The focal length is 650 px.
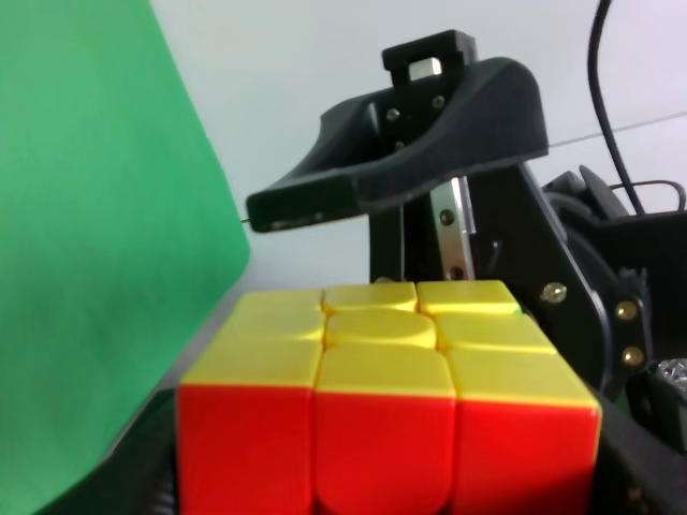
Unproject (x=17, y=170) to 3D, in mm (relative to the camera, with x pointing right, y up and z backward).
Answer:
(-222, 57, -450)

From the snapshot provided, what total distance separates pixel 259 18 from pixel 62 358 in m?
0.368

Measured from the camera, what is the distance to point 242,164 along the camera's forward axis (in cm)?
71.4

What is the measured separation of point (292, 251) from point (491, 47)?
0.310 metres

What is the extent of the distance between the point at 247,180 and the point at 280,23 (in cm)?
17.3

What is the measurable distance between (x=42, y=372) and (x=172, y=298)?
0.542 feet

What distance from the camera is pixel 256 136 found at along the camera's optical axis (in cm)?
69.7

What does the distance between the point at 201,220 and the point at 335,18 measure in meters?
0.237

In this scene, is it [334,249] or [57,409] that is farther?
[334,249]

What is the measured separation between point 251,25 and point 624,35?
0.356 m

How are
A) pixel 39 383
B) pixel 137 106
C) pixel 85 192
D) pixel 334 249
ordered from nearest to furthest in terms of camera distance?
pixel 39 383
pixel 85 192
pixel 137 106
pixel 334 249

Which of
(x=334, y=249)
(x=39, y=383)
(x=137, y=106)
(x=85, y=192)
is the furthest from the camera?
(x=334, y=249)

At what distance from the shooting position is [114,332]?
0.510 meters

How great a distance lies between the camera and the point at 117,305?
1.707ft

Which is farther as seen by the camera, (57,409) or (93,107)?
(93,107)

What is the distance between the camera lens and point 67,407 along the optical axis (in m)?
0.452

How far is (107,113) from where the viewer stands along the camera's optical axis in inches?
21.65

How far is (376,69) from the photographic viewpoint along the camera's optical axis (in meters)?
0.646

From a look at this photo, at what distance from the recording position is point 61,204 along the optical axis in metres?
0.483

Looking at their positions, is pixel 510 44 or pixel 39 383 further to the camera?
pixel 510 44

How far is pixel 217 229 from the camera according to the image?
0.691 meters

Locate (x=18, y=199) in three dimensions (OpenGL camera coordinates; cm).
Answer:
(-21.9, 3.7, -44.7)

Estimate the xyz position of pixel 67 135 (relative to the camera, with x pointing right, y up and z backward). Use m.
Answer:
(-0.209, 0.090, -0.500)
